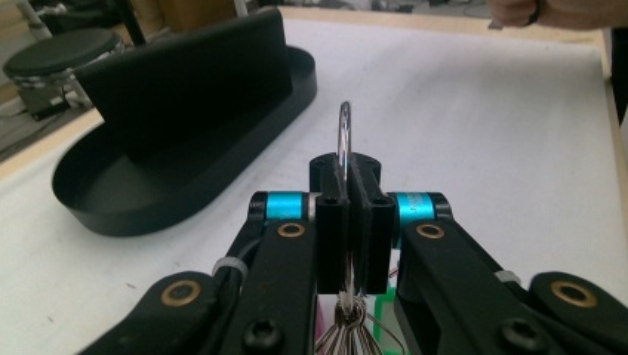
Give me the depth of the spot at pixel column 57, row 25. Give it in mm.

1566 millimeters.

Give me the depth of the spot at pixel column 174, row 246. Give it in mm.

238 millimeters.

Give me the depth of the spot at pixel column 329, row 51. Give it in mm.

454 millimeters.

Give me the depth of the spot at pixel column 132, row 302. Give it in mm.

209 millimeters.

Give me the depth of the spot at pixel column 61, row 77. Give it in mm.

880 millimeters.

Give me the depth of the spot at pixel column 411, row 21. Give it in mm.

513 millimeters.

